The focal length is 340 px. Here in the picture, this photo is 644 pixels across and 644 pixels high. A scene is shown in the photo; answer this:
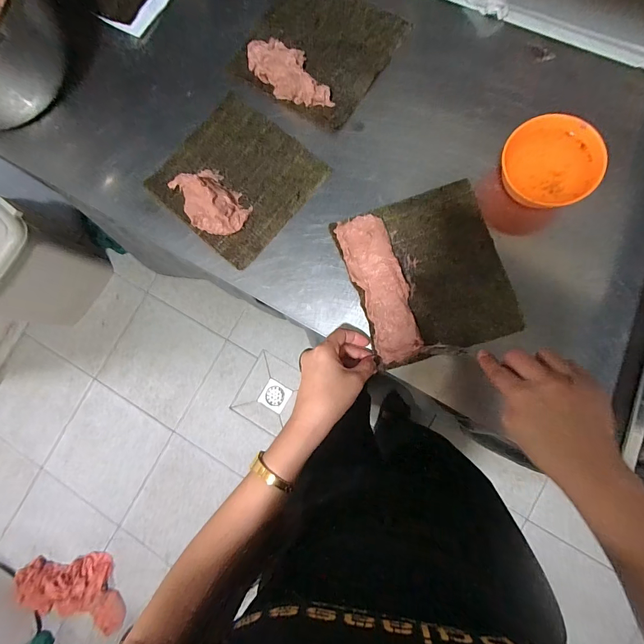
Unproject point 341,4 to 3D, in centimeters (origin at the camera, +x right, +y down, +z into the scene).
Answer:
(2.7, -44.9, 48.4)

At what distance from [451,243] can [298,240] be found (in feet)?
0.64

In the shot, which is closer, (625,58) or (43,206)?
(625,58)

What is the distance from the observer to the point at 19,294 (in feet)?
4.16

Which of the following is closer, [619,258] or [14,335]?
[619,258]

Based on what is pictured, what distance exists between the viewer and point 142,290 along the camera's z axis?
134.8 centimetres

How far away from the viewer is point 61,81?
0.51 metres

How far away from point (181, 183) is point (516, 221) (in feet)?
1.45

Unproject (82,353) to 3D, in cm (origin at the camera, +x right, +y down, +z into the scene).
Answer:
(-98.4, 12.8, 140.3)

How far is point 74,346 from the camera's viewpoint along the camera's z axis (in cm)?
140.9

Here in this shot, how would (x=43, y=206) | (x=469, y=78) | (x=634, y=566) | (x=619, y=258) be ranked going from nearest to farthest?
(x=634, y=566) → (x=619, y=258) → (x=469, y=78) → (x=43, y=206)

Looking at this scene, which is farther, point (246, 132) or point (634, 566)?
point (246, 132)

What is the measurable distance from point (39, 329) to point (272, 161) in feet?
4.69

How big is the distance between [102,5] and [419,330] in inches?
26.57

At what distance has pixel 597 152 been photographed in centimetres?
38.8

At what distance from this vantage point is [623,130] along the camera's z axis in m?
0.42

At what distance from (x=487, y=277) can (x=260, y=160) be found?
0.34 m

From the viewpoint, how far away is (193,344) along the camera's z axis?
1324 mm

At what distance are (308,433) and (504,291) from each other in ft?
0.93

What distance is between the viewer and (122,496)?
1.28 metres

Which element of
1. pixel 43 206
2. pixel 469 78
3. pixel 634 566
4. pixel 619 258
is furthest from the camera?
pixel 43 206

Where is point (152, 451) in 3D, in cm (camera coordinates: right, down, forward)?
(-63.8, 49.0, 129.0)

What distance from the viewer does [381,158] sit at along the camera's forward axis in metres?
0.45
